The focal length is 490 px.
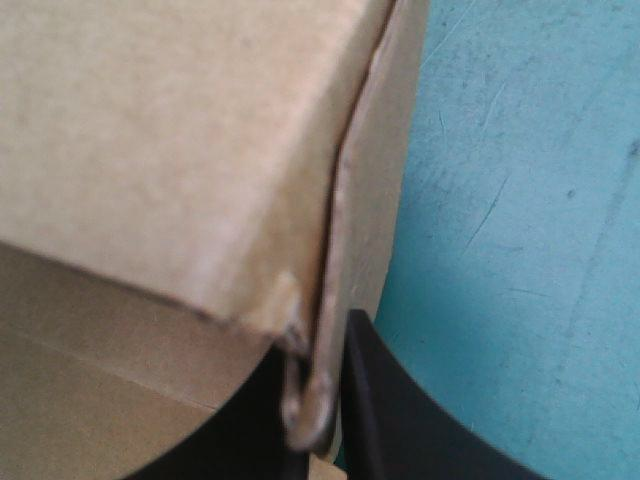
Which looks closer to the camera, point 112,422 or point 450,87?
point 112,422

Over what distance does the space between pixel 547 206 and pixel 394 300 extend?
9.2 centimetres

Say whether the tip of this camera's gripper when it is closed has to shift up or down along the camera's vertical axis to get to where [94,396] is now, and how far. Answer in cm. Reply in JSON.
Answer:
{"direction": "down", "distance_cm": 5.2}

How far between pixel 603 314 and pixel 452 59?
6.01 inches

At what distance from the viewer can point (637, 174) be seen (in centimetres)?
24.6

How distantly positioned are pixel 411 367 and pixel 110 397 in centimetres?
14.7

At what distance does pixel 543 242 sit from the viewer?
0.252 meters

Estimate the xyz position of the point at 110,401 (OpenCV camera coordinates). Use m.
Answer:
(-0.096, 0.086, 0.231)

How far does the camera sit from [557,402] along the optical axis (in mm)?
241

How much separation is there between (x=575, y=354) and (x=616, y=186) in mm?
85

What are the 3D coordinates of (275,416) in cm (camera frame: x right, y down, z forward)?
(-0.7, 3.0, 7.5)

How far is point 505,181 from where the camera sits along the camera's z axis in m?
0.260

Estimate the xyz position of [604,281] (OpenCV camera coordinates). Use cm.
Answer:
(13.9, 3.2, 24.3)

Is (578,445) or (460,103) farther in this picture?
(460,103)

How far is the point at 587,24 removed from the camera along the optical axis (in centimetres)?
26.2

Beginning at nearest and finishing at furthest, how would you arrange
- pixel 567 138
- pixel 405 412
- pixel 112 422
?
1. pixel 405 412
2. pixel 112 422
3. pixel 567 138

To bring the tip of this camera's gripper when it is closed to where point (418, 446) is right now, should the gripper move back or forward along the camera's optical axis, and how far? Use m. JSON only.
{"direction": "back", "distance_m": 0.056}

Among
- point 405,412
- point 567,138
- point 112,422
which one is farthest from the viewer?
point 567,138

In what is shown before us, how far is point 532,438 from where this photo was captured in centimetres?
24.1

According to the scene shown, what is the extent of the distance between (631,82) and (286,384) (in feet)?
0.834

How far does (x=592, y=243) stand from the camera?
247 millimetres

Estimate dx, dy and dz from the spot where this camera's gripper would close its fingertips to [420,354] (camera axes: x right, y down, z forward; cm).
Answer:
(5.1, 4.0, 13.5)

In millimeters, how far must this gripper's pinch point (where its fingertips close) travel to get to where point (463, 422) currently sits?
161

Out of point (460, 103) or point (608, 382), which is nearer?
point (608, 382)

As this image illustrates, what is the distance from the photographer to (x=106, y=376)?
0.232 metres

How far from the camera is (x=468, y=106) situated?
0.270 m
